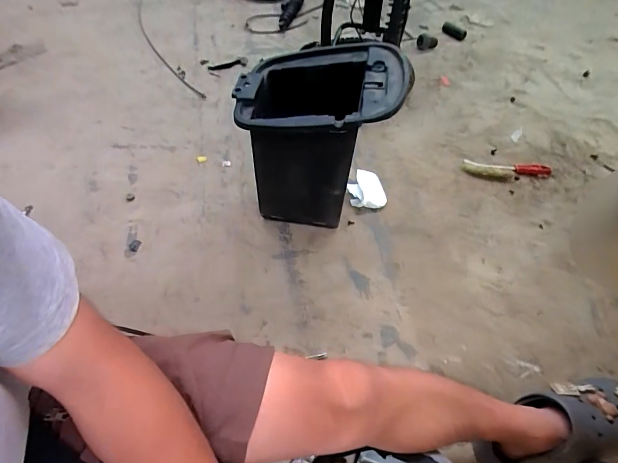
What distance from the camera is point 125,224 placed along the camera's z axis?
33.27 inches

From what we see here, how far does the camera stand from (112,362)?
303 mm

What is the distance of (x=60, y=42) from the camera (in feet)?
3.996

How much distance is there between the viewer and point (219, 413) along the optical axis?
37.4 centimetres

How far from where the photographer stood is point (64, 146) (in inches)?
37.24

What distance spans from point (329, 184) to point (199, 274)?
32.9cm

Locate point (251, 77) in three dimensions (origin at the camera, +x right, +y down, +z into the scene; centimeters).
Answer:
(-9.8, -26.3, 66.5)

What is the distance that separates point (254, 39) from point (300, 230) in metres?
0.604

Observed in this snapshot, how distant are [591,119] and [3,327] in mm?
1419

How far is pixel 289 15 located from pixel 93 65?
0.585 metres

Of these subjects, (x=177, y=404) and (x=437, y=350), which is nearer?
(x=177, y=404)

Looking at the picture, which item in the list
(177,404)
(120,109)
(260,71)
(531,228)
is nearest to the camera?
(177,404)

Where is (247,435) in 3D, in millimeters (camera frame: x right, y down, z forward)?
(-61, 201, 373)

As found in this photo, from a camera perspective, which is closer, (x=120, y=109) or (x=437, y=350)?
(x=437, y=350)

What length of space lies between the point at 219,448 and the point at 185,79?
0.968 meters

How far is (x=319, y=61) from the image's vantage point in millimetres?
691

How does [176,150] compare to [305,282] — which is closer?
[305,282]

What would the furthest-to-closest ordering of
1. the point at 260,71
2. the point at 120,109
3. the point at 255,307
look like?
1. the point at 120,109
2. the point at 255,307
3. the point at 260,71

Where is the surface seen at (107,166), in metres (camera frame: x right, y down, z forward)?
(-0.482, -0.155, 0.930)

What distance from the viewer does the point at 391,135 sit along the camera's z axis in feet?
3.314

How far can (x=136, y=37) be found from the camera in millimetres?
1140

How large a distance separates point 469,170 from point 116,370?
3.001ft

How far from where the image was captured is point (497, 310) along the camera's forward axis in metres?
0.762
